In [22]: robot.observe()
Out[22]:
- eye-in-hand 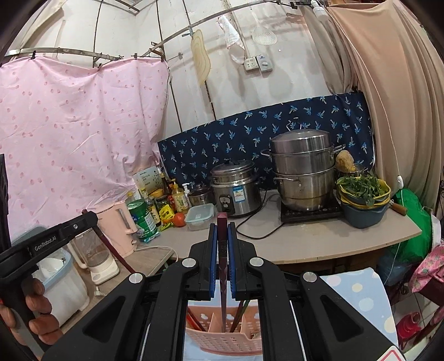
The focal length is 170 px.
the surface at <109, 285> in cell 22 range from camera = 0.470m
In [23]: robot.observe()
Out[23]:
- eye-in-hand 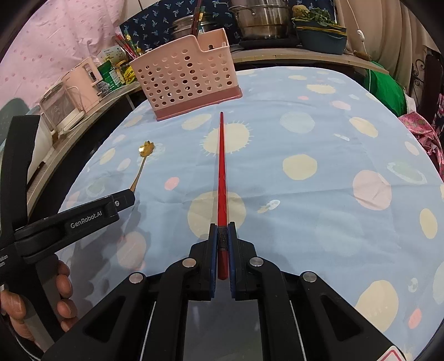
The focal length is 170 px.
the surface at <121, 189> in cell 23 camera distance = 0.214m
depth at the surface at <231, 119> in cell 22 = 0.993m
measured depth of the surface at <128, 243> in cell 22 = 0.685m
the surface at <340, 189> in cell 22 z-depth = 0.569m
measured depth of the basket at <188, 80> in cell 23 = 0.266m
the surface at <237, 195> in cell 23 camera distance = 0.158m
